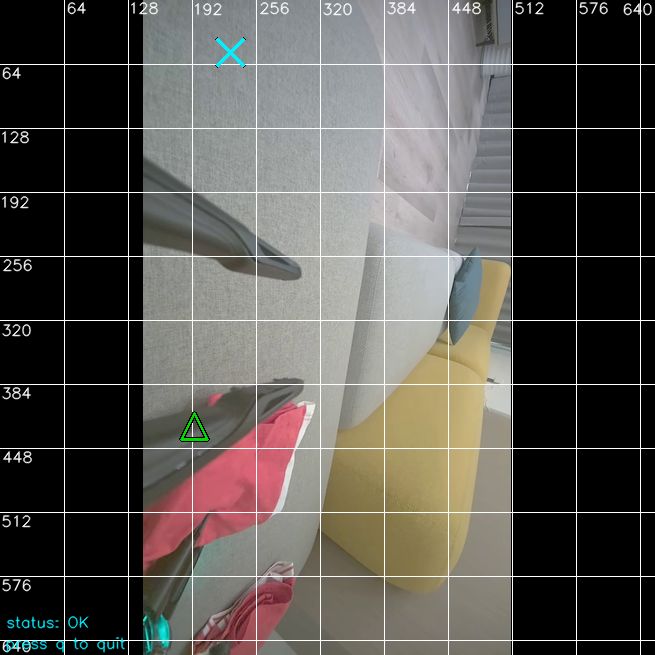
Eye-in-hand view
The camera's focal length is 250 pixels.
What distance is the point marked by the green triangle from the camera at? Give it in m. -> approximately 0.065 meters
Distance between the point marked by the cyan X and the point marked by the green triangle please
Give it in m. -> approximately 0.238 meters
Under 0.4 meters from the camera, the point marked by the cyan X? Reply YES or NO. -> YES
